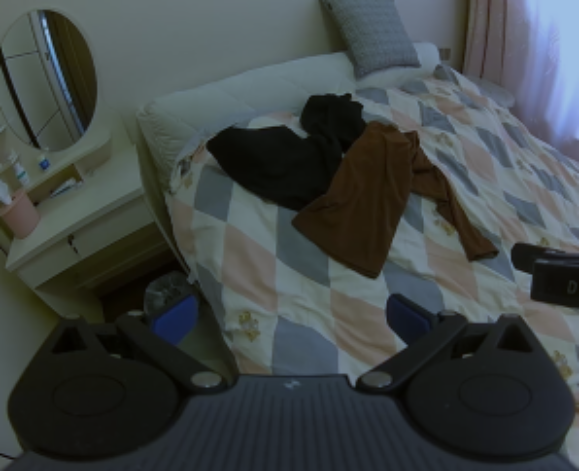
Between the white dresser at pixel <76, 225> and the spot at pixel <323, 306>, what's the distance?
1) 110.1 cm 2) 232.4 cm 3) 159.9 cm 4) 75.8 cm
4
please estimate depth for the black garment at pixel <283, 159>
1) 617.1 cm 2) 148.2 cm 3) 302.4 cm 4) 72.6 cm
4
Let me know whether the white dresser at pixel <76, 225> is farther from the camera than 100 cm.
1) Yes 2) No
2
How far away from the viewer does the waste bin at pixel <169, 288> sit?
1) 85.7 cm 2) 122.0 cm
2
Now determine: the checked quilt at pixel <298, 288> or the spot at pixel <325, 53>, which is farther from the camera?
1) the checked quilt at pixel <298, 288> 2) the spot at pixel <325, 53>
2
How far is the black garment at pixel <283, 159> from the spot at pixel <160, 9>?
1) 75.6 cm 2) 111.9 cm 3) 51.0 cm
1
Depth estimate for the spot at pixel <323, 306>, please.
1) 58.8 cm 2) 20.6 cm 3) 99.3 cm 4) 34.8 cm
1
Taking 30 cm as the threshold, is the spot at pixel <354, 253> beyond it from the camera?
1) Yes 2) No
1
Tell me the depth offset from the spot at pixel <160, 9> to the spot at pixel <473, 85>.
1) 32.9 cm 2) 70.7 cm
1
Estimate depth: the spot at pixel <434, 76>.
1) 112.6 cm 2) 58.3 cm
1
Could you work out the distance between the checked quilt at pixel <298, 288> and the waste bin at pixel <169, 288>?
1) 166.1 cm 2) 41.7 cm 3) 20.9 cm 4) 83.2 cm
4
